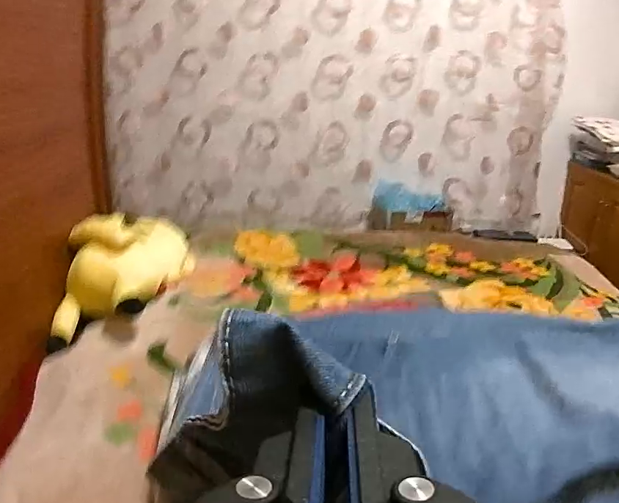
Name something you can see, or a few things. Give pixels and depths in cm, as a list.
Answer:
- yellow plush toy (125, 267): 85.2 cm
- flowered blanket (385, 275): 120.6 cm

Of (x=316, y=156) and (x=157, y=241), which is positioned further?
(x=316, y=156)

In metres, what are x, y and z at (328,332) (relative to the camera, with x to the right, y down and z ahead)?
(0.018, 0.076, 0.425)

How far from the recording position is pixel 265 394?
0.399 feet

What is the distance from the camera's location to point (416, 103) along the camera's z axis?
190.6 cm

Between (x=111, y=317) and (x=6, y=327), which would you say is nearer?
(x=6, y=327)

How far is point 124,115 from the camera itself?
1879mm

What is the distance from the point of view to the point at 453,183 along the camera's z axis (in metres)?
2.023

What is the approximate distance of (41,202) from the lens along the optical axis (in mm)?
795

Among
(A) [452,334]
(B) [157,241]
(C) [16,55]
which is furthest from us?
(B) [157,241]

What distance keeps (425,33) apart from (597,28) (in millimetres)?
919

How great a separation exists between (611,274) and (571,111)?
818 mm

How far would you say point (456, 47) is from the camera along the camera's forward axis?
1813 millimetres

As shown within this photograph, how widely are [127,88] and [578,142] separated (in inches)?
83.74

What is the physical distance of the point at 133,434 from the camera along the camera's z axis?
57.8cm

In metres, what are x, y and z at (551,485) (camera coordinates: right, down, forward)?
(0.150, 0.143, 0.229)

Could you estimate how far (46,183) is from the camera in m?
0.814

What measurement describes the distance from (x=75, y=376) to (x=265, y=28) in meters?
1.602
